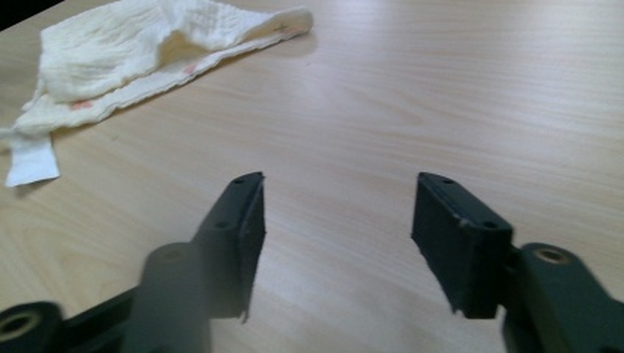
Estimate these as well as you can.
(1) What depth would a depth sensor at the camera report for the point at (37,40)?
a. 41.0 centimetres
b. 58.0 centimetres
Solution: a
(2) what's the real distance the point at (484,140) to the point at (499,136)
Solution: 0.9 centimetres
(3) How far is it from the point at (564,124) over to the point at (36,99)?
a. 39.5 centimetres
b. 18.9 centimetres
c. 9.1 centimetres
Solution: a
